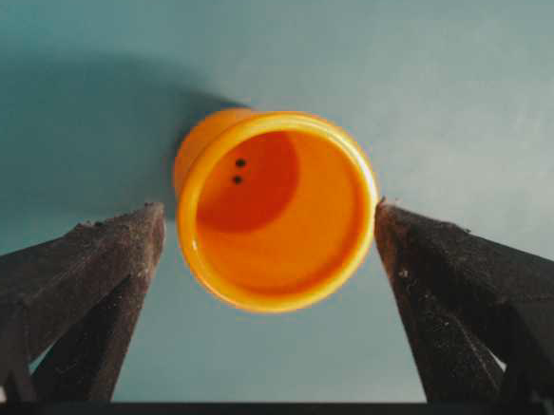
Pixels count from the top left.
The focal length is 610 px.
range to the spot at (475,187)	28.7cm
the cup seen at (276,207) observed depth	24.4cm
camera depth of the spot at (527,85)	28.2cm
the spot at (359,212) depth (from camera)	19.7cm
the spot at (315,397) camera depth	29.4cm
distance camera to the spot at (118,242)	12.9cm
